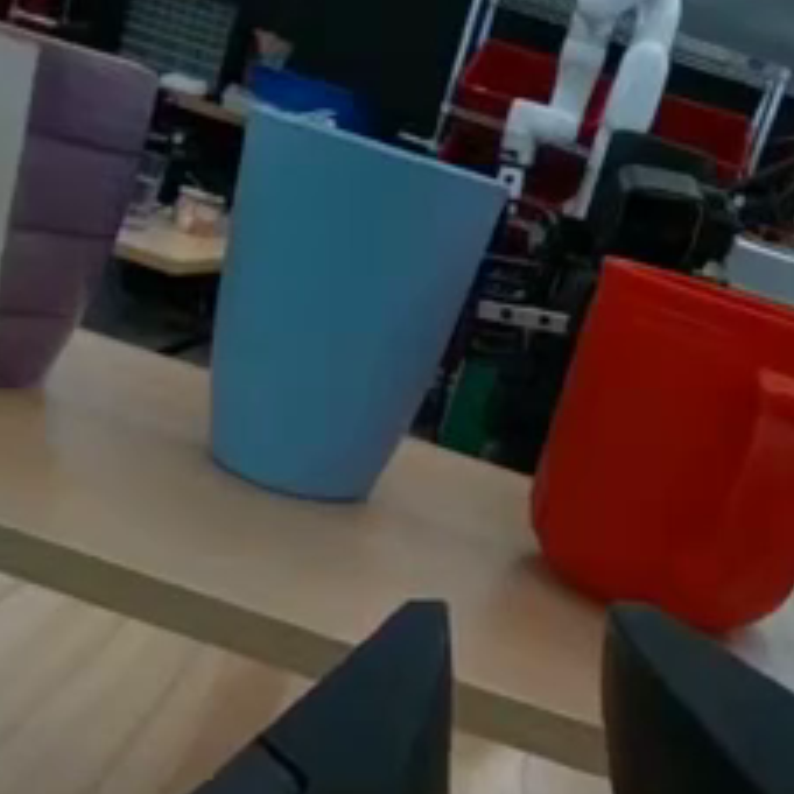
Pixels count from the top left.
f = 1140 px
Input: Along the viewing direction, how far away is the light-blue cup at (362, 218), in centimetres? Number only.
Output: 30.2
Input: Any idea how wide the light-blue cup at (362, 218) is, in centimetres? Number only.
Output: 6.6
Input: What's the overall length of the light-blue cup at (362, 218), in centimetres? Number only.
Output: 10.3
